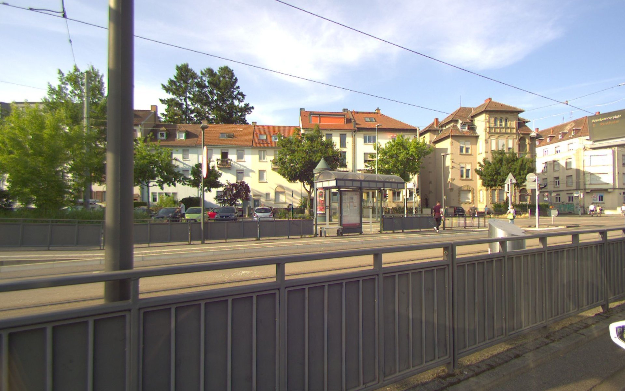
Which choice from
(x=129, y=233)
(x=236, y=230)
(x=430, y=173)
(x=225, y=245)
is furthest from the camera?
(x=430, y=173)

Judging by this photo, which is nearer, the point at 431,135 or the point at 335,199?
the point at 335,199

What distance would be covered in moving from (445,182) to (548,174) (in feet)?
110

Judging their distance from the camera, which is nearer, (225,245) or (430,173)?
(225,245)

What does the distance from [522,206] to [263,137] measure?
130ft

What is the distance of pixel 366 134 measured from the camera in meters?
52.6

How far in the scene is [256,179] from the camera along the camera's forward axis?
4810 cm

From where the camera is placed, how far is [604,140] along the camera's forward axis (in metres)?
7.66

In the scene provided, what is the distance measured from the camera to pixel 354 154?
4964cm

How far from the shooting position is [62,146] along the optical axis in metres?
20.8

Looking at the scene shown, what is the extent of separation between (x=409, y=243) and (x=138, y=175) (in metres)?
20.7

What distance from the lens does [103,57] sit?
4.37ft

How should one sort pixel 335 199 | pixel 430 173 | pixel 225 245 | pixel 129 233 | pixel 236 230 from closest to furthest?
pixel 225 245 → pixel 129 233 → pixel 236 230 → pixel 335 199 → pixel 430 173

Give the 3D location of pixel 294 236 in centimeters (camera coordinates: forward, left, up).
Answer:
(1419, 92, -163)

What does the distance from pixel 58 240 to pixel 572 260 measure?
43.4ft

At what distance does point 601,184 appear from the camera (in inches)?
2345

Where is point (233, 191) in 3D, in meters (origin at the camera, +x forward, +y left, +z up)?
(41.09, 10.47, 0.83)

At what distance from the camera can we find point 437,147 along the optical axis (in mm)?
55032

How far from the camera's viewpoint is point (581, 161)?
61.3 meters

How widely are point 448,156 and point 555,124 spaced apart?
39.8 meters

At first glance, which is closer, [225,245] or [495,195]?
[225,245]

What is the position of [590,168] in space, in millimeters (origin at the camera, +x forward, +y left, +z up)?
(60367, -51948, 5376)

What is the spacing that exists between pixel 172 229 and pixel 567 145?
255 feet
